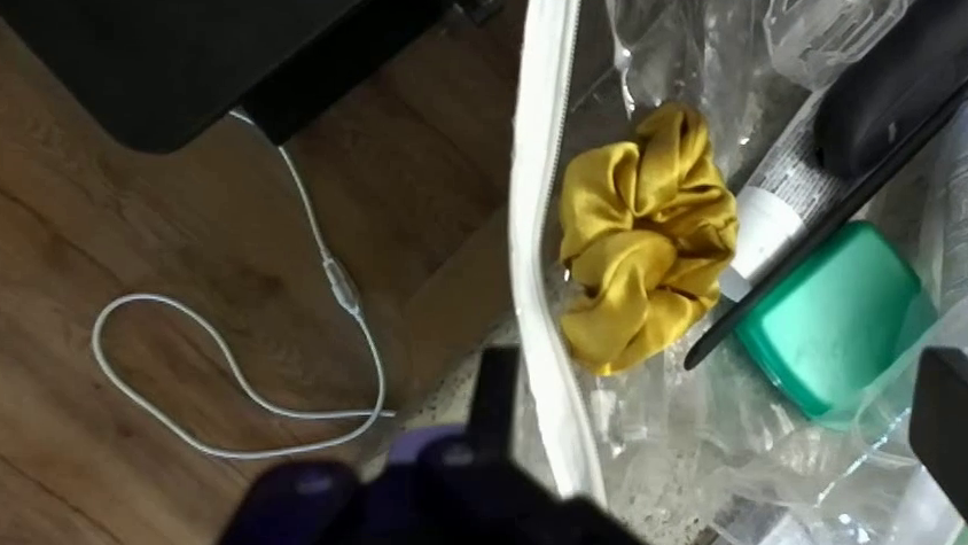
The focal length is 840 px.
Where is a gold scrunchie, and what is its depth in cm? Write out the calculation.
Pixel: (648, 209)
Edge pixels: (646, 119), (650, 355)
Span in the image = √((650 − 646)² + (355 − 119)²) = 236 px
Physical span ≈ 8.6 cm
Distance = focal length × physical span / span in the image = 840 × 8.6 / 236 = 30.6 cm
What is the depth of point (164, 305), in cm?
110.6
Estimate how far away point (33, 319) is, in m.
1.07
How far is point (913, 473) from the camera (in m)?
0.26
